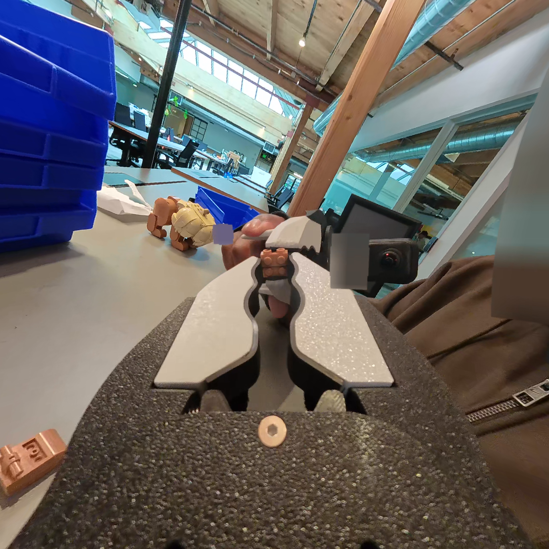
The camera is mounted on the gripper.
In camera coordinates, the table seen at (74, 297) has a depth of 221 millimetres.
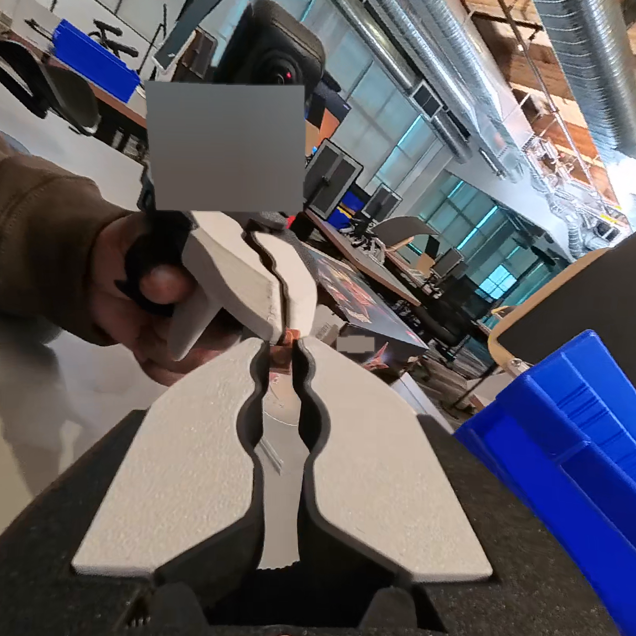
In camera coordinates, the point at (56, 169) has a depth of 276 millimetres.
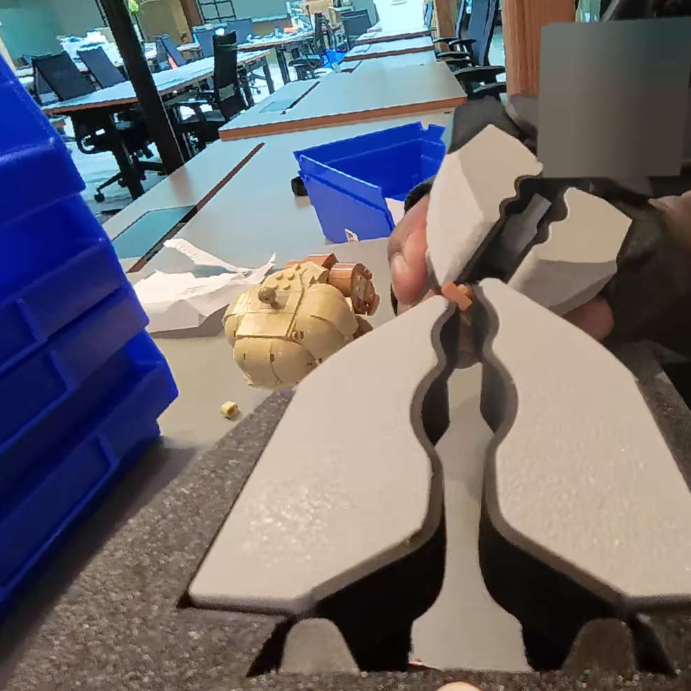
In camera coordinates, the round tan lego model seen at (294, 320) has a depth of 340 millimetres.
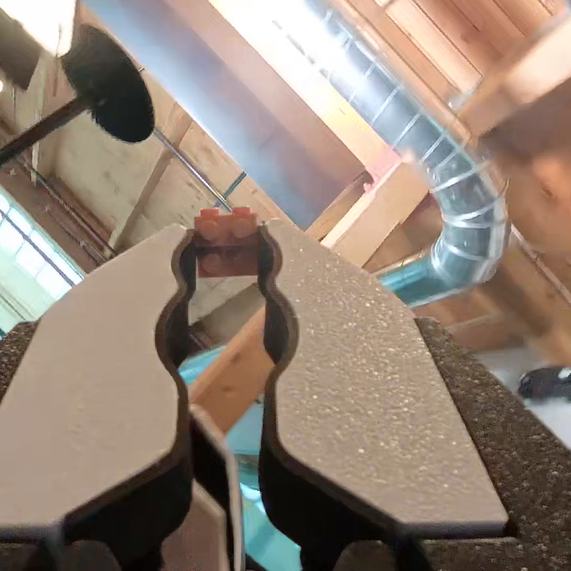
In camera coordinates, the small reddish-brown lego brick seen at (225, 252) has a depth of 137 millimetres.
